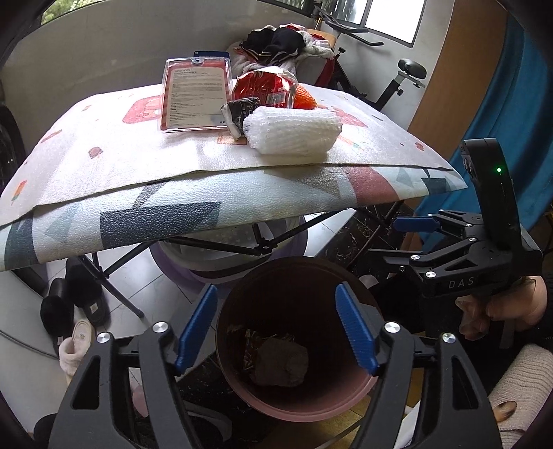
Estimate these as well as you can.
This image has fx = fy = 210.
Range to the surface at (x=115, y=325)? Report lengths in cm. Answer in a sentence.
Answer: The camera is 47.0 cm from the surface at (x=115, y=325).
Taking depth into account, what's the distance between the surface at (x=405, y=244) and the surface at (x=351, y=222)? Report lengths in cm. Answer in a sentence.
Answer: I'd say 30.5 cm.
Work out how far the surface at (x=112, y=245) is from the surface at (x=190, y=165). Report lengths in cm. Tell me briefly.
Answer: Best guess: 11.3 cm.
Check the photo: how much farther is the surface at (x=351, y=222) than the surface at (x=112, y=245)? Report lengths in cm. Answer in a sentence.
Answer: That's about 78.3 cm.
